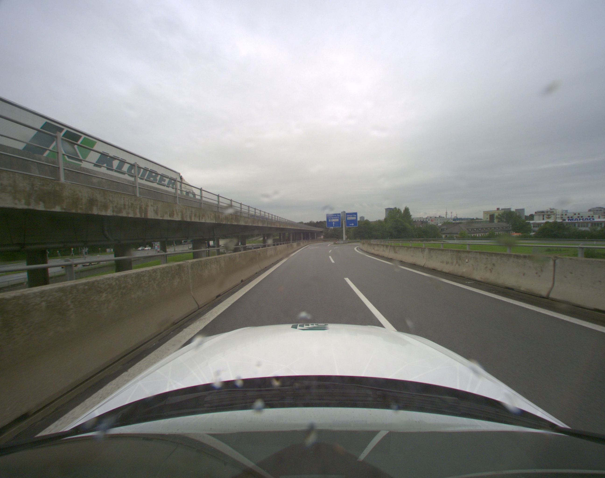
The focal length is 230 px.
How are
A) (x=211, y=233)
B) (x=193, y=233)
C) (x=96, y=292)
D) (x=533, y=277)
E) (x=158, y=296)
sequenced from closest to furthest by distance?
1. (x=158, y=296)
2. (x=533, y=277)
3. (x=193, y=233)
4. (x=211, y=233)
5. (x=96, y=292)

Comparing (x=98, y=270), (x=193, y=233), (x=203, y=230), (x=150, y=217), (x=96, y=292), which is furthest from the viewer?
(x=98, y=270)

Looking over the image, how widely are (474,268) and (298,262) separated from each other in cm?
952

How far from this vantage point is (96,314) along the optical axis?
8.78 feet

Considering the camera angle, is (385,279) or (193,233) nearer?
(385,279)

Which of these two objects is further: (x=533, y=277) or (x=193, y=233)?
(x=193, y=233)

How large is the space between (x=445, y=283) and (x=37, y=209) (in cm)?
1086

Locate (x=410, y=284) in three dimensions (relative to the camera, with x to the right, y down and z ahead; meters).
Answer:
(3.46, 1.54, 7.55)

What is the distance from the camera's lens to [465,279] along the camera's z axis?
27.0ft

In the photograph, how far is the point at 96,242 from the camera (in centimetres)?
819

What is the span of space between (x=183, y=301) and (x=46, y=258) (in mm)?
27103

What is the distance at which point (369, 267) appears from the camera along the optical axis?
1185 centimetres

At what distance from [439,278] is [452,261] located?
1468 millimetres

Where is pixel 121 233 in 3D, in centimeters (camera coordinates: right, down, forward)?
(-897, -19, 1100)

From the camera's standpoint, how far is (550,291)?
5.43m

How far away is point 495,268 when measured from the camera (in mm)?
7163

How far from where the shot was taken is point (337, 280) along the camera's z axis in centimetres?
826

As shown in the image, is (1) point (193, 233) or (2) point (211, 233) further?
(2) point (211, 233)

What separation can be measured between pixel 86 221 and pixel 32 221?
1.78 m

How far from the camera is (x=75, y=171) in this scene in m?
5.73

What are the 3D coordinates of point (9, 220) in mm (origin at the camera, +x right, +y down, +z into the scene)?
(-8911, -507, 6791)

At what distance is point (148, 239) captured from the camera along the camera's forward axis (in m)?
10.9

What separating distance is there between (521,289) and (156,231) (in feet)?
54.1
